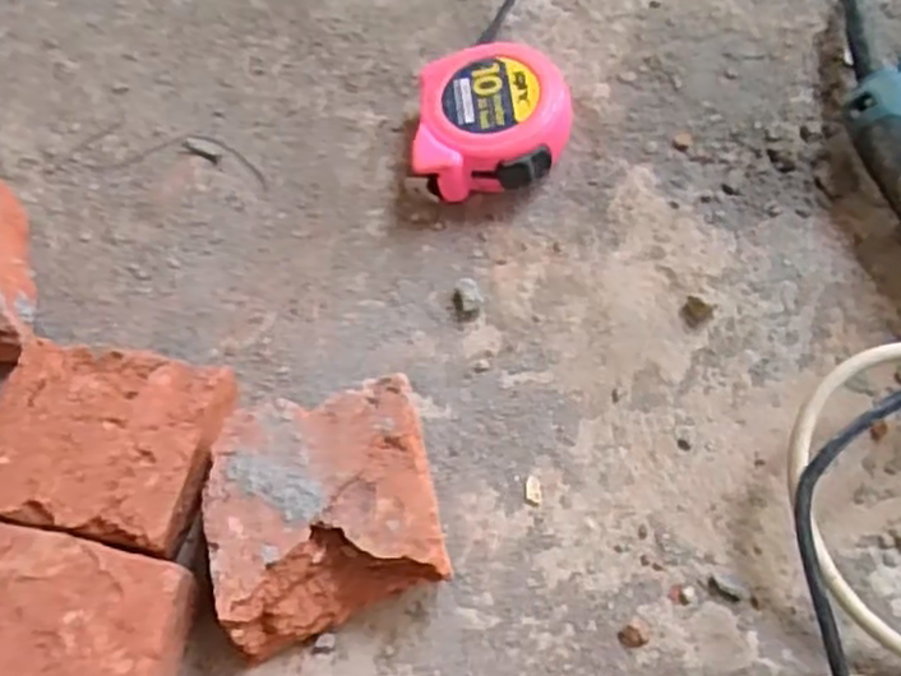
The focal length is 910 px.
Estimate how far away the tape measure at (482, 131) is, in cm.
52.7
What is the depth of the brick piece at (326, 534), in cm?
44.6
